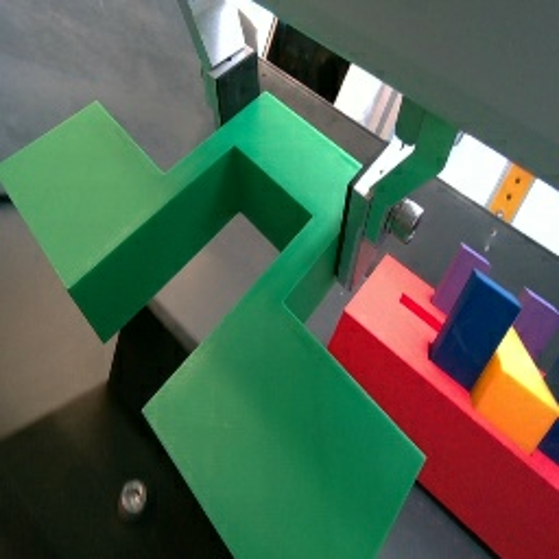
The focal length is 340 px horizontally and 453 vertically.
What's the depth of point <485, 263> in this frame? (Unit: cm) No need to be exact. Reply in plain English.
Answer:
From the lens, point <485, 263> is about 34 centimeters away.
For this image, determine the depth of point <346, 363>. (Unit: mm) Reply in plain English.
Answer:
The distance between the lens and point <346, 363> is 244 millimeters.
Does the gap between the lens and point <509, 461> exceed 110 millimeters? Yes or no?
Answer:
Yes.
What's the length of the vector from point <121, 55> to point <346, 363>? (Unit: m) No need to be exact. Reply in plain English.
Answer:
The Euclidean distance from point <121, 55> to point <346, 363> measures 0.32 meters.
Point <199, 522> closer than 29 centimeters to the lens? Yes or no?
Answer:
Yes.
